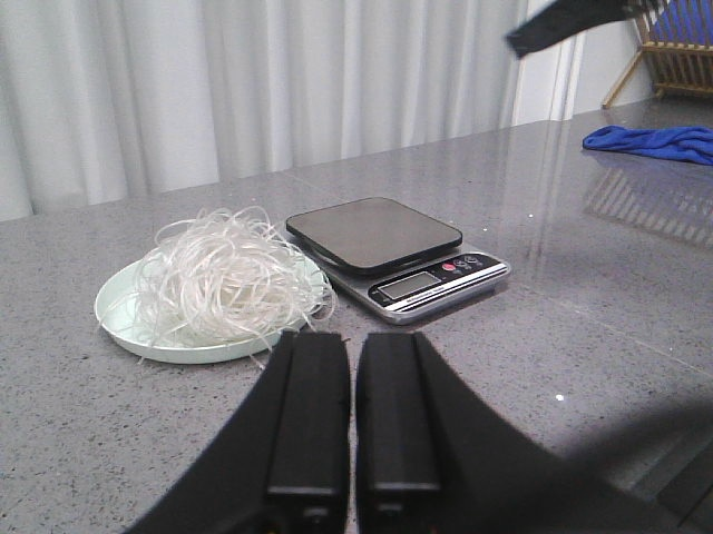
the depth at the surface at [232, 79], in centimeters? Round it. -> About 80 cm
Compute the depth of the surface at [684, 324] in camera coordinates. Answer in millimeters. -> About 456 mm
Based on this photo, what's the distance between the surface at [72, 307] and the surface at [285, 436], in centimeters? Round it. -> About 46 cm
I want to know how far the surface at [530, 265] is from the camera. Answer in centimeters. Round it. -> About 55 cm
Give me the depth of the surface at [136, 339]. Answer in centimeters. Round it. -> About 41 cm
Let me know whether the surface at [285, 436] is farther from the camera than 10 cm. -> No
